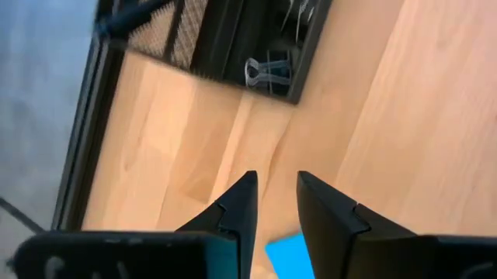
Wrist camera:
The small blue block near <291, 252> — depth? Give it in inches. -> 7.7
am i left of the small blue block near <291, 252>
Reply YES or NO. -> YES
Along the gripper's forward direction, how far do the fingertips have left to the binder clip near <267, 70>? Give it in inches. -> 4.4
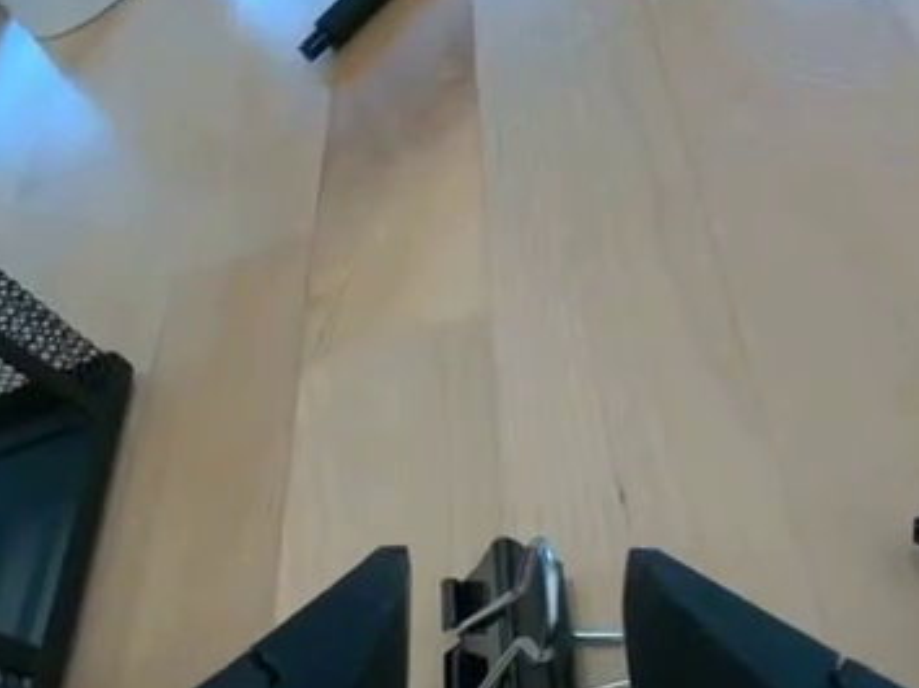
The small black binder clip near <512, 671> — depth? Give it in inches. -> 4.8
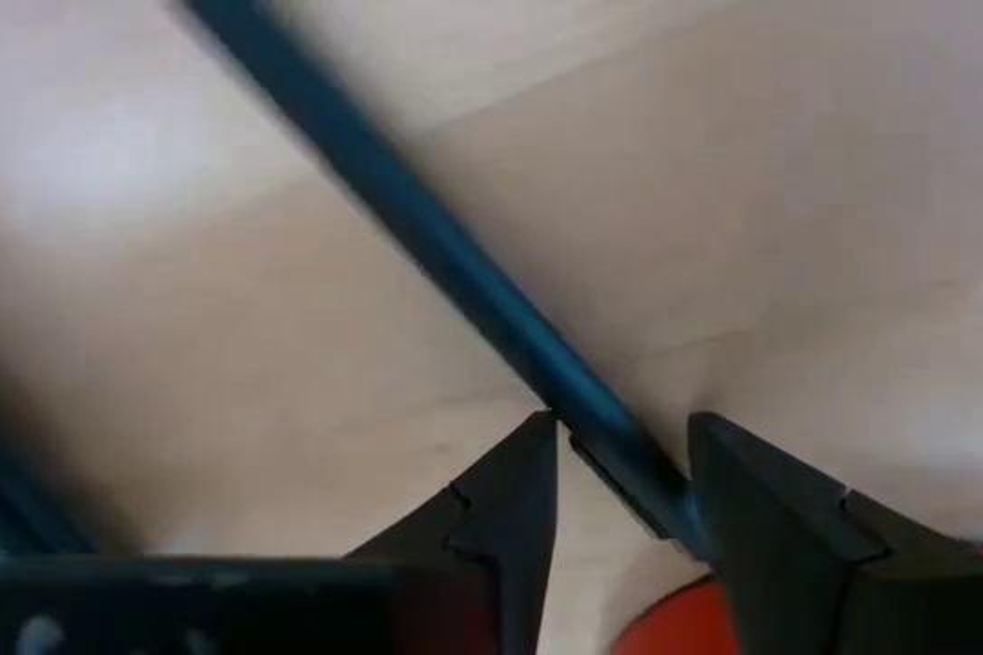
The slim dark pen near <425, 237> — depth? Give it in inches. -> 3.7
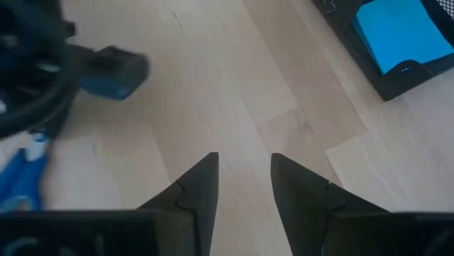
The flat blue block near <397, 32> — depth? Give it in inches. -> 8.8
